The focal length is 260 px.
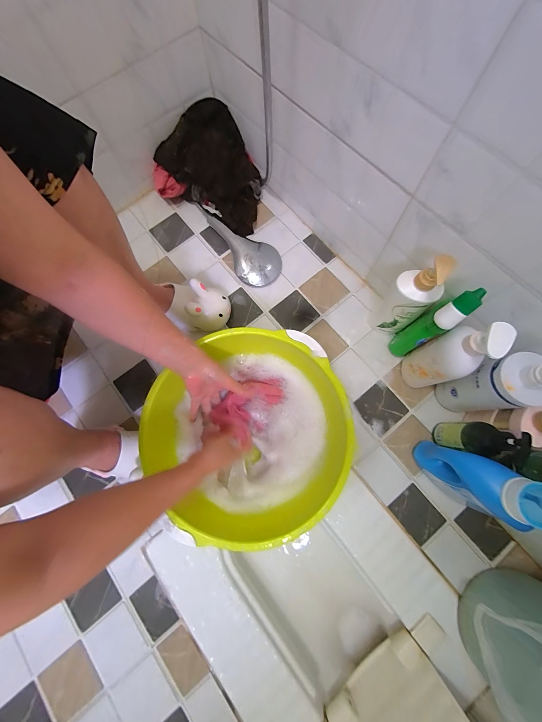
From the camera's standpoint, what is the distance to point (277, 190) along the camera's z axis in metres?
0.721

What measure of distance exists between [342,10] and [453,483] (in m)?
0.739

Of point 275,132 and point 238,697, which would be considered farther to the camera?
point 275,132

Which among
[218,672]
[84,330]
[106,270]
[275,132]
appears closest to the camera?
[106,270]

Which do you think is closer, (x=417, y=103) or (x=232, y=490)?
(x=417, y=103)

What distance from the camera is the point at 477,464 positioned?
1.356ft

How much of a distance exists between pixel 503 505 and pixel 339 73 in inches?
26.99

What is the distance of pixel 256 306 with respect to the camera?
0.663 m

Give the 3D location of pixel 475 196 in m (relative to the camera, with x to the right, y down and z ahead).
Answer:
(0.274, -0.220, 0.345)

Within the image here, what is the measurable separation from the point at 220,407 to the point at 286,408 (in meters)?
0.139

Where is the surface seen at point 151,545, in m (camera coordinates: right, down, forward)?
(-0.249, 0.387, 0.539)

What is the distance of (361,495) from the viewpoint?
0.551 metres

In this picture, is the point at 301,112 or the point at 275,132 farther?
the point at 275,132

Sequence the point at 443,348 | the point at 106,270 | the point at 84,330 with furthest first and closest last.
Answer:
the point at 84,330 > the point at 443,348 > the point at 106,270

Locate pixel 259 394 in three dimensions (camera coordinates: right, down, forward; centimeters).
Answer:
(-2.4, 6.9, 54.0)

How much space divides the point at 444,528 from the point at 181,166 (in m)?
1.023

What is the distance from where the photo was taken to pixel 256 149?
0.687 meters

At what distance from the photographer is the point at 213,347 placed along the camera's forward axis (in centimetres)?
50.5

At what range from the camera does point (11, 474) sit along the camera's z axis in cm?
22.5

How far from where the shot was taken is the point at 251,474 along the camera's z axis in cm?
54.2

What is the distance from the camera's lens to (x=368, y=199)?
1.603 feet

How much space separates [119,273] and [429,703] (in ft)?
2.757

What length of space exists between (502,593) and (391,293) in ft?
1.972
